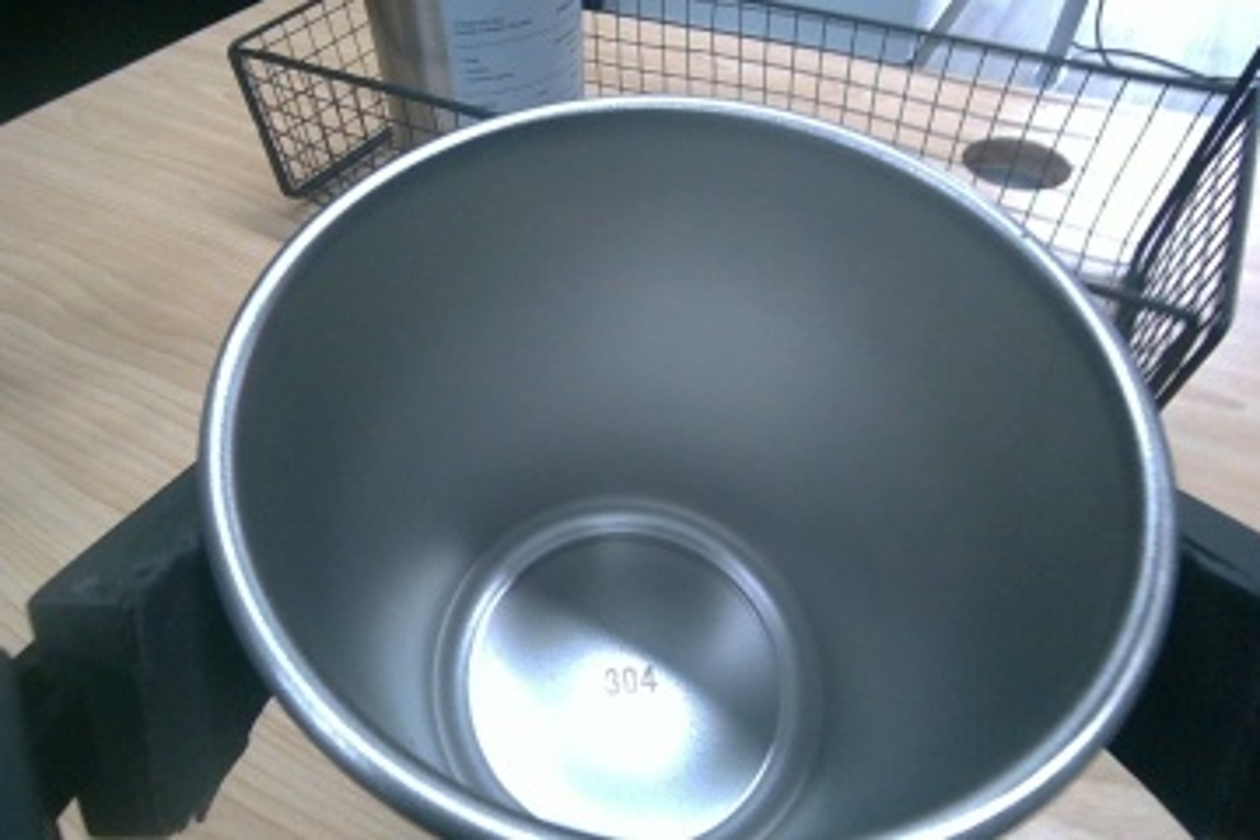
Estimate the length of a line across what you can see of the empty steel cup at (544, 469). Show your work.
Physical size ≈ 8.2 cm
Edges: (204, 469), (1170, 469)
Size in pixels = 1170 - 204 = 966 px
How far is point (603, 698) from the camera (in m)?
0.11
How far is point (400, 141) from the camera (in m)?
0.33
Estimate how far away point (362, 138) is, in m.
0.43
